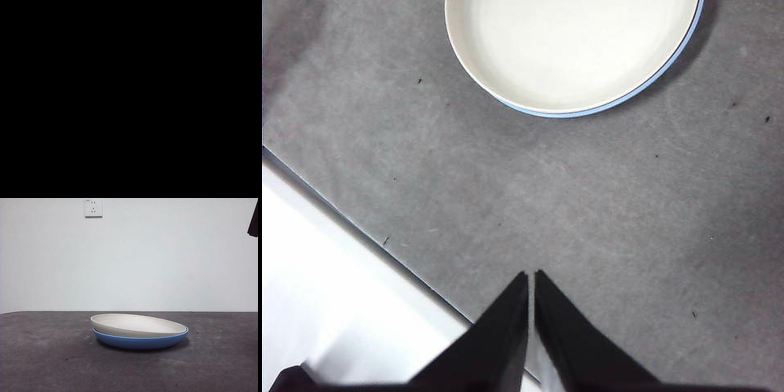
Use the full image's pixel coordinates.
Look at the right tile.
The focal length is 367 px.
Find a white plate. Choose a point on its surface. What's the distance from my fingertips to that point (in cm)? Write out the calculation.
Where the fingertips would meet: at (532, 283), depth ≈ 12.3 cm
White plate: at (572, 45), depth ≈ 32.0 cm
Ahead = object depth − fingertip depth = 32.0 − 12.3 = 19.7 cm
Right of the fingertips ≈ 3.6 cm
Down from the fingertips ≈ -15.9 cm
Straight-line distance = √(ahead² + right² + down²) = √(19.7² + 3.6² + (-15.9)²) = 25.6 cm
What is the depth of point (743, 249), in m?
0.26
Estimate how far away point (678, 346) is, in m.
0.26
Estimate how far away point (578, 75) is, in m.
0.31
